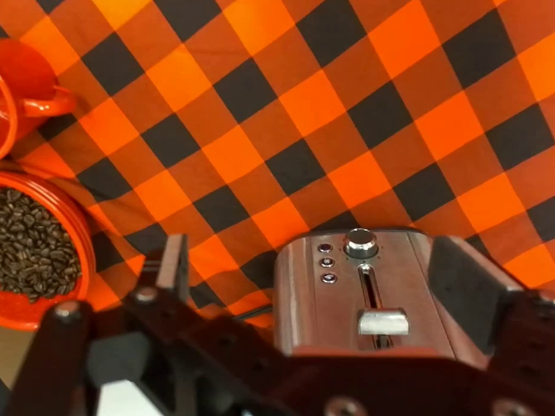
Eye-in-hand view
the round chrome knob located at 361,247 real width - 0.025 m
the round chrome knob located at 361,247 distance from viewpoint - 0.357 m
